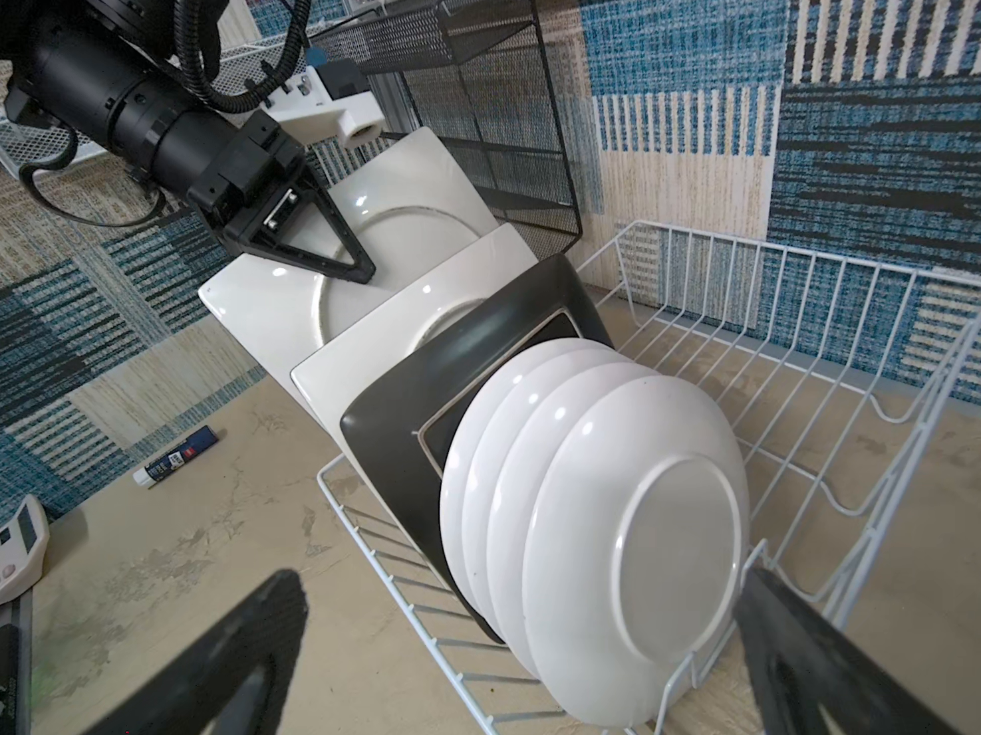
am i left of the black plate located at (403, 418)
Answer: No
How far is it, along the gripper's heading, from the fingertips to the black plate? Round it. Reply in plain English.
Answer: That'd be 17 cm.
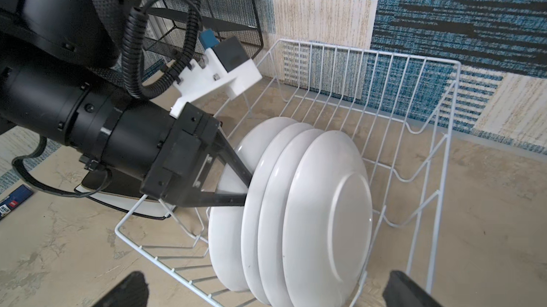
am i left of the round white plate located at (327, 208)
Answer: Yes
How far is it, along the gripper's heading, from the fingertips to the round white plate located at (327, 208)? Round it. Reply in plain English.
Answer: That'd be 12 cm.
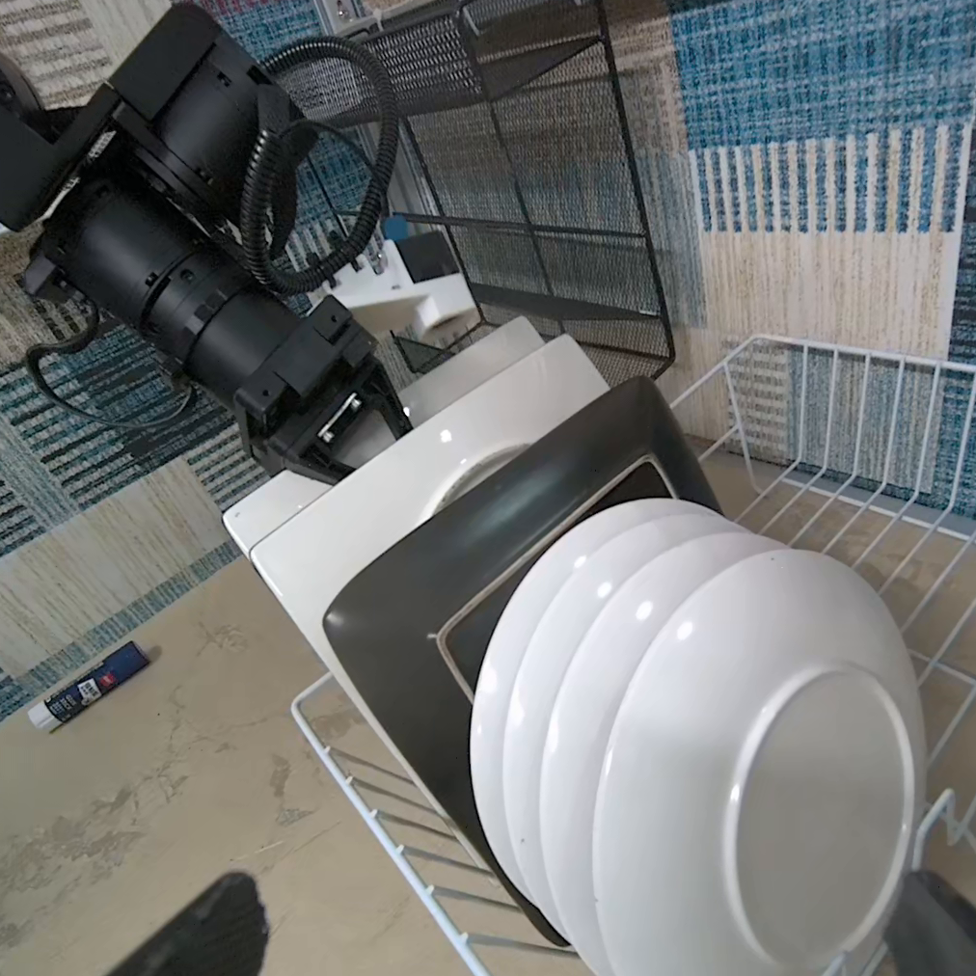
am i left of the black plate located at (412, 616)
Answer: No
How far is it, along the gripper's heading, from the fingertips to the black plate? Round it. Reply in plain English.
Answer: That'd be 17 cm.
